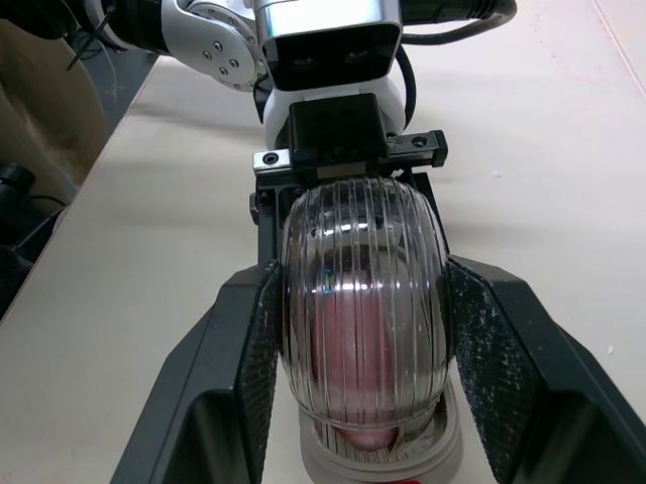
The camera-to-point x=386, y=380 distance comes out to 9 cm.
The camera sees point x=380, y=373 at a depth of 9 cm.
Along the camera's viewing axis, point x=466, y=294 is 8 cm out.
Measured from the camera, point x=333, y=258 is 9 cm away.
